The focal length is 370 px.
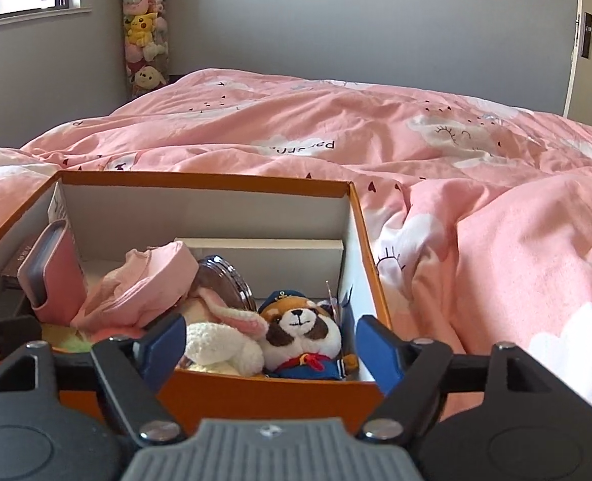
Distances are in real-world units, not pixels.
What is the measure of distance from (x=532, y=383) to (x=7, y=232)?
0.345m

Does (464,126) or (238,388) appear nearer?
(238,388)

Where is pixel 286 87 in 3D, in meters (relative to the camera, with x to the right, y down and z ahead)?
(-0.026, -0.475, 1.117)

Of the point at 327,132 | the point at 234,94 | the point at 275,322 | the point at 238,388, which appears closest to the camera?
the point at 238,388

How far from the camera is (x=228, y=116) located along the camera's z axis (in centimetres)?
71.1

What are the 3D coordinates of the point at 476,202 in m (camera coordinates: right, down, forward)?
(0.211, -0.042, 0.405)

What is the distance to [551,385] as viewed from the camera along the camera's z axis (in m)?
0.065

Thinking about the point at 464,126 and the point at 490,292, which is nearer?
the point at 490,292

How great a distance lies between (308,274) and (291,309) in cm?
8.2

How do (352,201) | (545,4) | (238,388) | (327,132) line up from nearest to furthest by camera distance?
1. (238,388)
2. (352,201)
3. (327,132)
4. (545,4)

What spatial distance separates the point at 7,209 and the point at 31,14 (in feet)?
5.072

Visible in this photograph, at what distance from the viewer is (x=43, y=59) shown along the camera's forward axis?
4.376 ft

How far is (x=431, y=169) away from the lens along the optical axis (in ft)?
2.001

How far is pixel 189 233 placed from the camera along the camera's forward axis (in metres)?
0.370

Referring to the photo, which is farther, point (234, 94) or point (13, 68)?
point (13, 68)

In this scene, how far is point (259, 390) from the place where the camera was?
16.4 centimetres

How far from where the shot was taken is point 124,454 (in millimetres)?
47

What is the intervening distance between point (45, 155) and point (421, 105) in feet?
2.577

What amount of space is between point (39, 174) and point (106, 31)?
1842mm

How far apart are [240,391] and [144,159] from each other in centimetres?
51.0

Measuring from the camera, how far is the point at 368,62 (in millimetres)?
1870

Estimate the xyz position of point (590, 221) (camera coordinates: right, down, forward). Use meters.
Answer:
(0.307, -0.017, 0.307)

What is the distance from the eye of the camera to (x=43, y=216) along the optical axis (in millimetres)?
304
